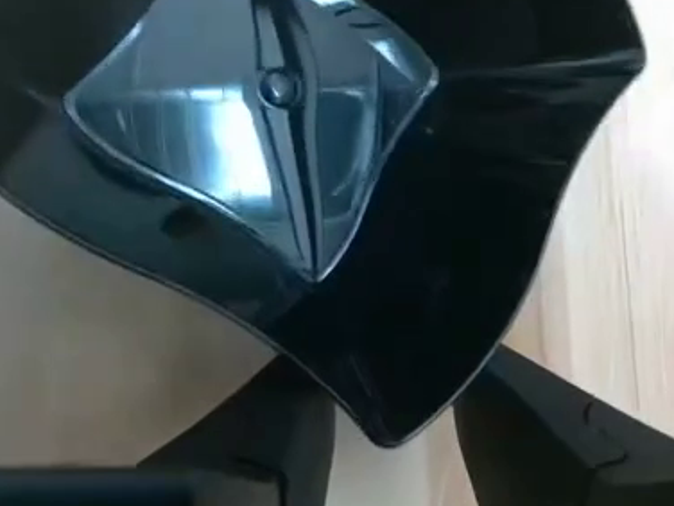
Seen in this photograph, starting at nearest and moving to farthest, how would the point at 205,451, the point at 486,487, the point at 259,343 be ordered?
the point at 205,451 → the point at 486,487 → the point at 259,343

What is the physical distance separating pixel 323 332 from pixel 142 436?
0.119 ft

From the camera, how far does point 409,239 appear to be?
0.113 metres

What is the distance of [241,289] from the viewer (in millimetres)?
105

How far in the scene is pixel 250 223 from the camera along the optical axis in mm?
110

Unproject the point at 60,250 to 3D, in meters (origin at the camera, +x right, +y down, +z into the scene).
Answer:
(-0.046, 0.000, 0.095)

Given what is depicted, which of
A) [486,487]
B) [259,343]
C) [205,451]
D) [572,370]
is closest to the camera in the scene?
[205,451]

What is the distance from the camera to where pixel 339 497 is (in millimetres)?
116

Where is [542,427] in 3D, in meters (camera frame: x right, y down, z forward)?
(0.024, 0.020, 0.068)

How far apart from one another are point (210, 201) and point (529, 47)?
0.072 meters

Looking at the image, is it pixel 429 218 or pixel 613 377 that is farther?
pixel 613 377

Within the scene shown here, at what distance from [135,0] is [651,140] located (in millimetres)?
131

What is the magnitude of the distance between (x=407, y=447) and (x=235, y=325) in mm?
47

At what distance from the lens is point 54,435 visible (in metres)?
0.095

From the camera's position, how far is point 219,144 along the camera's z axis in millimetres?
107

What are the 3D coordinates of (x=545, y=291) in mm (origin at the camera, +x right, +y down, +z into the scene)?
(50, 9, 139)

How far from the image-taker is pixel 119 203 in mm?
100

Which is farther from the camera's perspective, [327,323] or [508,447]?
[327,323]

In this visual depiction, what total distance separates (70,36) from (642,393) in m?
0.156

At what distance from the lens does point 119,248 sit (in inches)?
3.84

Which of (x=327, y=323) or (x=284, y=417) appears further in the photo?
(x=327, y=323)

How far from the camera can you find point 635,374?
152mm

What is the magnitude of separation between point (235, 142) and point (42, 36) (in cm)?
3.6
